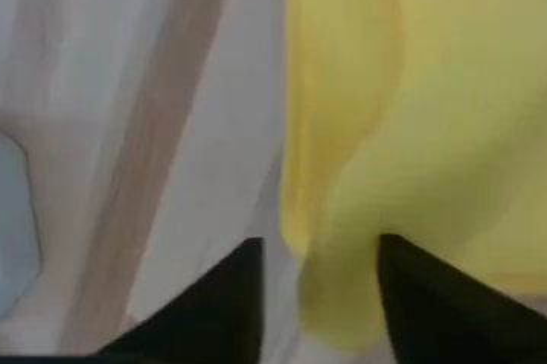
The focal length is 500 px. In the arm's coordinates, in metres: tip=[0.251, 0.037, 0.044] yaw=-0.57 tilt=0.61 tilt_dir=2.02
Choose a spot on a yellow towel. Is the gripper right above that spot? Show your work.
Yellow towel: pixel (523, 23)
Spot straight below the gripper: (348, 245)
Error right in the image ~ 0.036 m
Error up in the image ~ 0.057 m
Image right, in the arm's axes = (cos(yaw), sin(yaw)) = (cos(-0.57), sin(-0.57)) = (0.842, -0.540)
Image up, in the arm's axes = (-sin(yaw), cos(yaw)) = (0.540, 0.842)
Move = error right * image right + error up * image up = 0.036 * (0.842, -0.540) + 0.057 * (0.540, 0.842) = (0.061, 0.029) m
New position = tip + move = (0.251, 0.037) + (0.061, 0.029) = (0.312, 0.066) m
Length of the move = sqrt(0.061**2 + 0.029**2) = 0.068 m
Lined up (within 0.02 m)? 0.068 >= 0.02, so no
